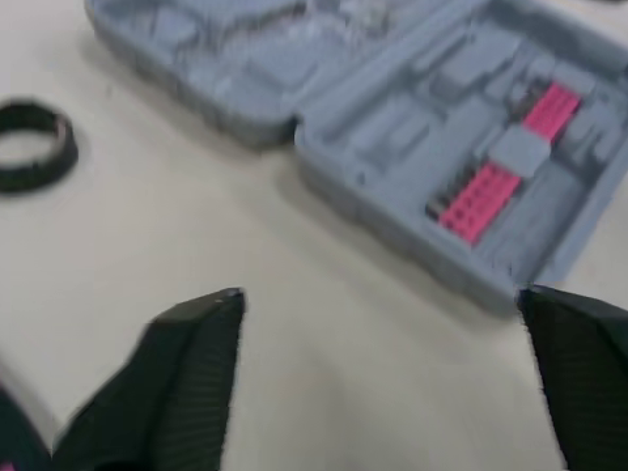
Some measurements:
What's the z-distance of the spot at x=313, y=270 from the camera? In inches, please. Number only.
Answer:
7.8
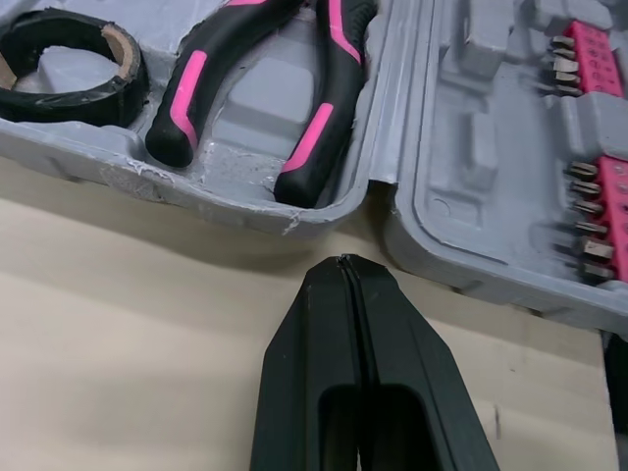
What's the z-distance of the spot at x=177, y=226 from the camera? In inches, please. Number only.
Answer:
4.3
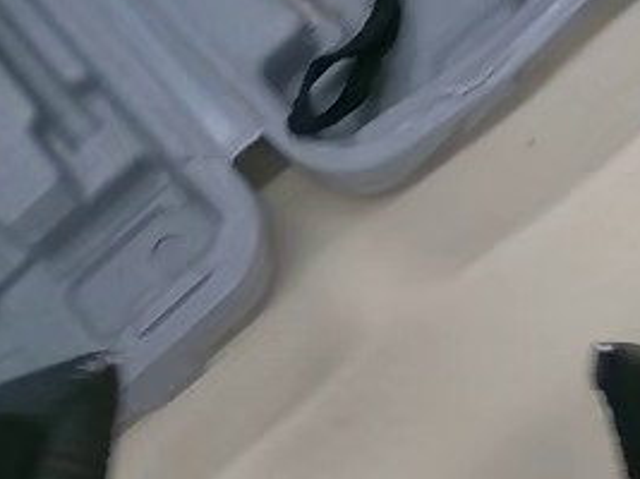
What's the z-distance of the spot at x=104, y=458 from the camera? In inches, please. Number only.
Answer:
3.9
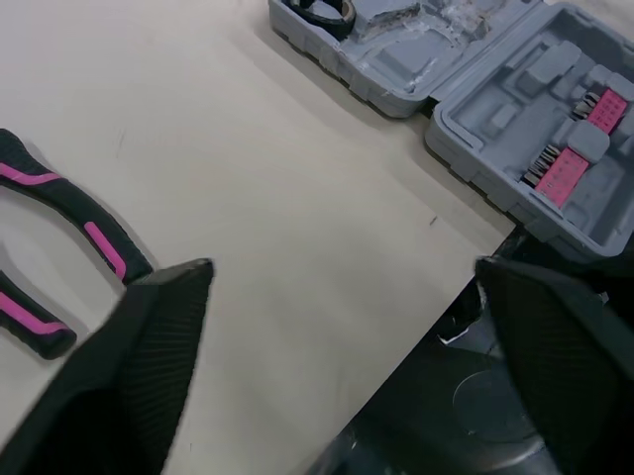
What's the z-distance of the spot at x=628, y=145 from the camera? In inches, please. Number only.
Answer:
9.3
